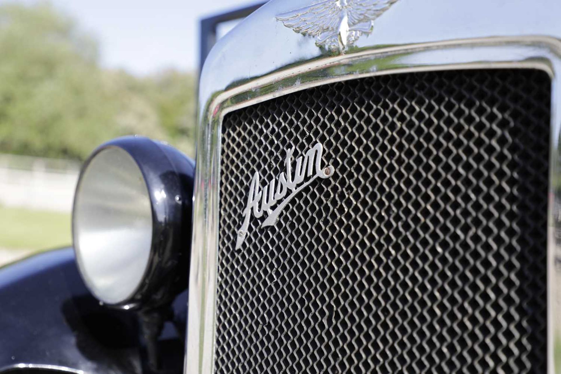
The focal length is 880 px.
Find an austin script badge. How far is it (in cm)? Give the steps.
Position in the image: (282, 189)
Endpoints: (235, 242), (322, 153)
Apparent span = √((322 - 235)² + (242 - 153)²) = 124 px
Physical span ≈ 12.8 cm
Distance = focal length · physical span / apparent span = 880 · 12.8 / 124 = 90.8 cm
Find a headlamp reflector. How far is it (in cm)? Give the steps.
Position in the image: (112, 225)
Endpoints: (112, 146), (114, 303)
Apparent span = √((114 - 112)² + (303 - 146)²) = 157 px
Physical span ≈ 18.8 cm
Distance = focal length · physical span / apparent span = 880 · 18.8 / 157 = 105.4 cm
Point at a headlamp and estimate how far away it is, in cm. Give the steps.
Position in the image: (134, 222)
Endpoints: (128, 308), (138, 138)
Apparent span = √((138 - 128)² + (308 - 138)²) = 170 px
Physical span ≈ 20.3 cm
Distance = focal length · physical span / apparent span = 880 · 20.3 / 170 = 105.1 cm
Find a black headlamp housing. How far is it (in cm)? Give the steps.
Position in the image: (165, 218)
Endpoints: (156, 141), (165, 303)
Apparent span = √((165 - 156)² + (303 - 141)²) = 162 px
Physical span ≈ 19.1 cm
Distance = focal length · physical span / apparent span = 880 · 19.1 / 162 = 103.8 cm
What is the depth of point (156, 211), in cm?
101.6
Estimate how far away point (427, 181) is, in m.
0.821
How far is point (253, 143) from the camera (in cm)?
95.1
